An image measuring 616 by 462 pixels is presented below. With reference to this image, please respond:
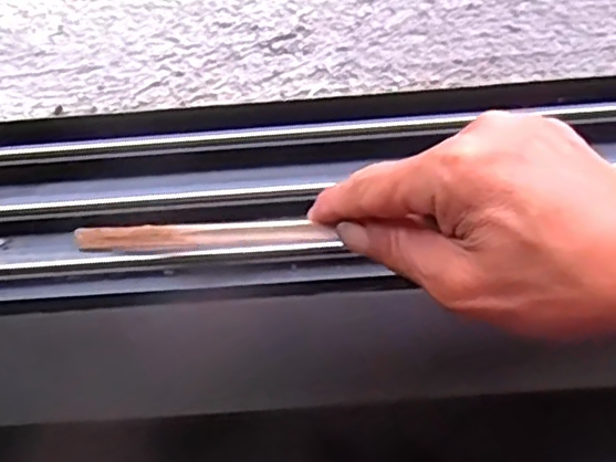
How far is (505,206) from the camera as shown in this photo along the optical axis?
0.26 m

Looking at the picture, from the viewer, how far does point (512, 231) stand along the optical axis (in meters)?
0.26

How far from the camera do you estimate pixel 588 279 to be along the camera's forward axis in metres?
0.26

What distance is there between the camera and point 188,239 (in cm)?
35.9

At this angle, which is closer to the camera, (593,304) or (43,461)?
(593,304)

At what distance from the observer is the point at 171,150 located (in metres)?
0.41

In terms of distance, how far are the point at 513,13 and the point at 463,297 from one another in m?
0.24

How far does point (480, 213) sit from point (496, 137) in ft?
0.10

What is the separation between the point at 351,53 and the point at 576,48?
13.5 centimetres

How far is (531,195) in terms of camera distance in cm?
26.2

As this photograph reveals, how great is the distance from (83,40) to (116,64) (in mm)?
30

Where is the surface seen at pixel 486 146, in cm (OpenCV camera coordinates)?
(6.5, -3.1, 26.8)

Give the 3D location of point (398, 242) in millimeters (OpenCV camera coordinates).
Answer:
(37, 5, 304)

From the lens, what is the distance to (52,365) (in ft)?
4.38

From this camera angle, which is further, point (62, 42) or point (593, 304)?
point (62, 42)

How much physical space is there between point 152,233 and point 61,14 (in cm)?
18.4

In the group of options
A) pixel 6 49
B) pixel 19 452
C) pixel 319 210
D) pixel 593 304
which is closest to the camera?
pixel 593 304

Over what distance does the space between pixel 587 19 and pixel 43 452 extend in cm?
145.6

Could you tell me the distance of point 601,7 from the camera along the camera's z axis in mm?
452

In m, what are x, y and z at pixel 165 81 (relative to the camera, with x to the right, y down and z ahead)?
(-0.087, -0.091, 0.428)

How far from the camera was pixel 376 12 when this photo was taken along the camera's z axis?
1.468 feet

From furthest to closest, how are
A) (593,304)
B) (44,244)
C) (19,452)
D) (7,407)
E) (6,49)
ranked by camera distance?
1. (19,452)
2. (7,407)
3. (6,49)
4. (44,244)
5. (593,304)

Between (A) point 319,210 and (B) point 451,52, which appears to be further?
(B) point 451,52
